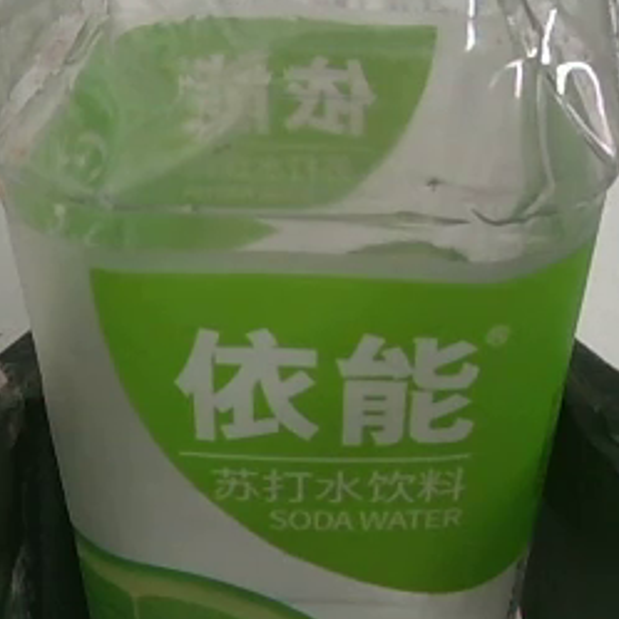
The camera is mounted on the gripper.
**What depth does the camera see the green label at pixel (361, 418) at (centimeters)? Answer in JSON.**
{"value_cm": 8.4}

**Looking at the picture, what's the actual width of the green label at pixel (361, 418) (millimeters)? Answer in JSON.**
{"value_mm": 37}

